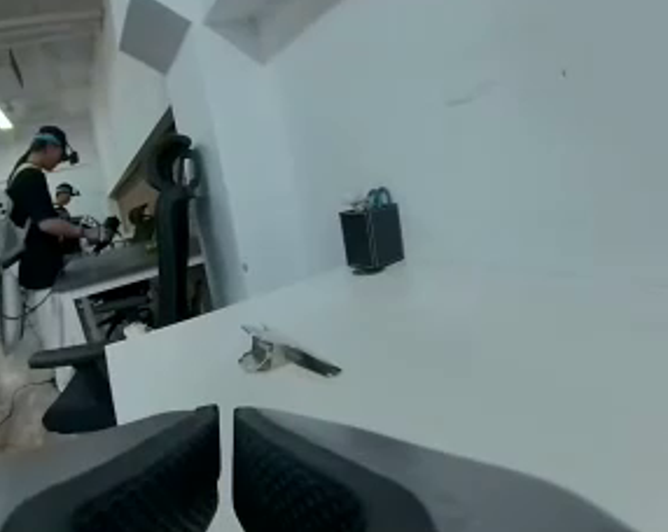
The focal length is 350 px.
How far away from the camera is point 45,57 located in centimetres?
273.3

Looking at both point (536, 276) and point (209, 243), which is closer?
point (536, 276)

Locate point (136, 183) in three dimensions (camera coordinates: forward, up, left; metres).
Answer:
(3.036, 0.819, 1.916)

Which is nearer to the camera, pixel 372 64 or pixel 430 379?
pixel 430 379

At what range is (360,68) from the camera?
732 millimetres

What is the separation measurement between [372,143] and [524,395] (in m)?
0.606

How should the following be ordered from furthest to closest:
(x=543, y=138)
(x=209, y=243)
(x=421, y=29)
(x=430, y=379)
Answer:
(x=209, y=243) → (x=421, y=29) → (x=543, y=138) → (x=430, y=379)

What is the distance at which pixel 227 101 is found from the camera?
943mm

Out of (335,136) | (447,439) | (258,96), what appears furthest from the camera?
(258,96)

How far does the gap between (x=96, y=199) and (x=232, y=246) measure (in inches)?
165.15

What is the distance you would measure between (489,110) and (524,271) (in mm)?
267

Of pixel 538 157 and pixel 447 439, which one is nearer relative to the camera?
pixel 447 439

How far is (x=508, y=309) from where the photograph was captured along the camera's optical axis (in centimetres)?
48.7

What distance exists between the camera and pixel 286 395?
370 millimetres

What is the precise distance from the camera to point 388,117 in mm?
721

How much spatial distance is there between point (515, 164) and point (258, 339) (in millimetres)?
481

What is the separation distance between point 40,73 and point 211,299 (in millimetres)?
4317

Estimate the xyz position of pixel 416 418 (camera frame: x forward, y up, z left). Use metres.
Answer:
(0.315, -0.134, -0.077)

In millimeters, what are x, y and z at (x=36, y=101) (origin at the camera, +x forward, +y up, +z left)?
(3410, 2321, 4016)

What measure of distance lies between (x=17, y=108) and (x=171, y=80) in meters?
4.514

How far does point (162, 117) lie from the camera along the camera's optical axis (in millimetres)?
1650

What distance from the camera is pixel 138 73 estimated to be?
1.812 m

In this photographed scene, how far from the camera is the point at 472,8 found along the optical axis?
1.685ft
